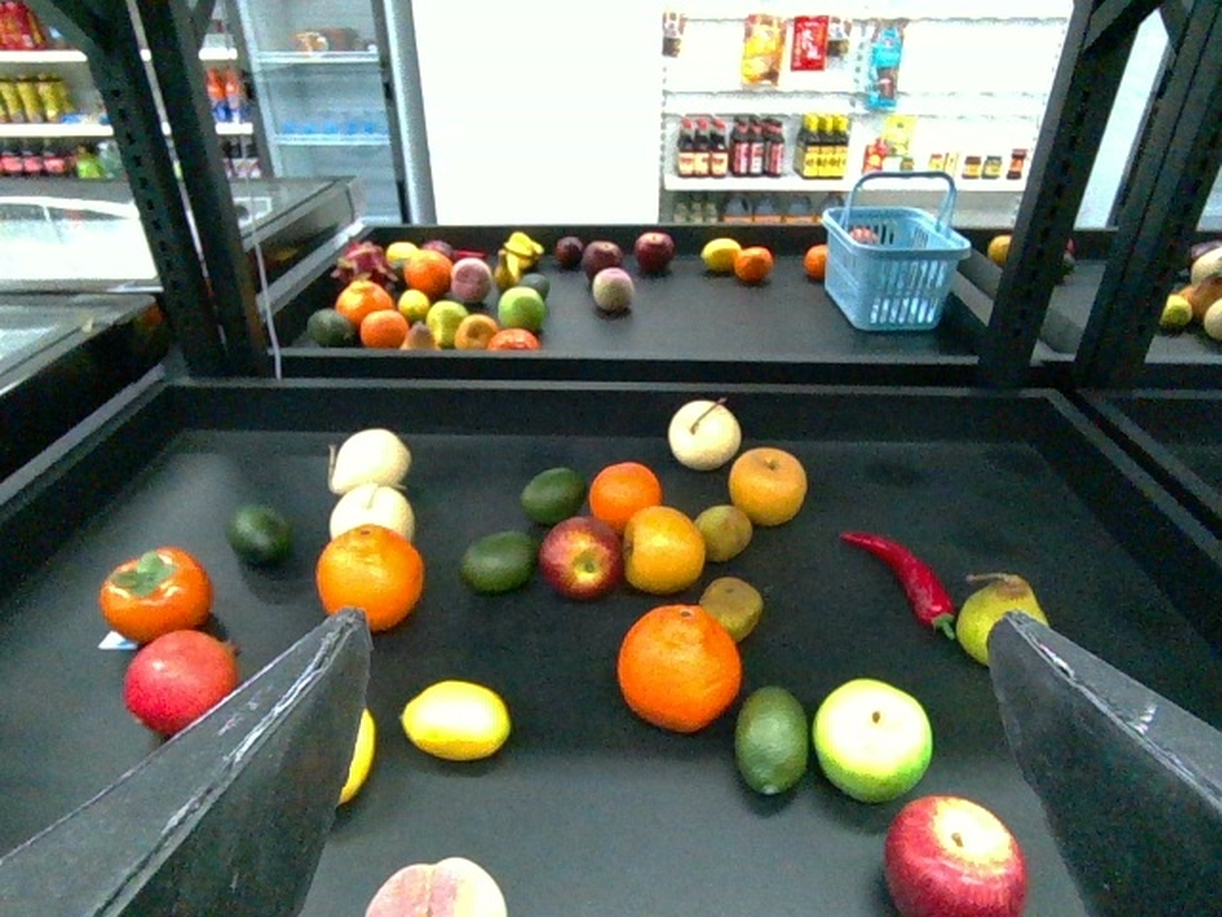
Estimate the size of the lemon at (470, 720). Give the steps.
Real span ≈ 8.3 cm
Edge pixels: (401, 720), (508, 720)
Apparent span = 508 − 401 = 107 px
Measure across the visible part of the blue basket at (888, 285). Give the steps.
Real span ≈ 25.7 cm
Edge pixels: (829, 251), (969, 251)
Apparent span = 969 − 829 = 140 px
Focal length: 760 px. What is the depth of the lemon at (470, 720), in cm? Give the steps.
Depth = focal length × real span / apparent span = 760 × 8.3 / 107 = 59.0 cm
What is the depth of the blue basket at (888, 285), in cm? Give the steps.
Depth = focal length × real span / apparent span = 760 × 25.7 / 140 = 139.5 cm
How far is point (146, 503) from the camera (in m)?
0.90
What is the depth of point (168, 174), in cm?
88.8
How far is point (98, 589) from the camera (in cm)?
76.5
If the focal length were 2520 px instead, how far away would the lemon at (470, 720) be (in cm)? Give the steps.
Depth = focal length × real span / apparent span = 2520 × 8.3 / 107 = 195.5 cm
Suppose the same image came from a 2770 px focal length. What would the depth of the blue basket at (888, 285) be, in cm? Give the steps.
Depth = focal length × real span / apparent span = 2770 × 25.7 / 140 = 508.5 cm
